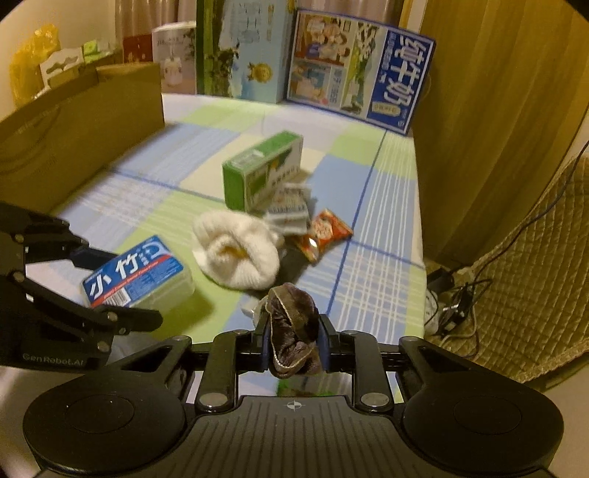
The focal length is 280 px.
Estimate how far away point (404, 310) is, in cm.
24.4
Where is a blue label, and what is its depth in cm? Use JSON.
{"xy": [133, 274], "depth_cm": 17.6}
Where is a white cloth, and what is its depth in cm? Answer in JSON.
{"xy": [236, 251], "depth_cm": 22.4}
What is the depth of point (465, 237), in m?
0.753
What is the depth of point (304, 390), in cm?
18.7
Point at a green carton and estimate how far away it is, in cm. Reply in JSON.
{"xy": [252, 175], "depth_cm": 27.5}
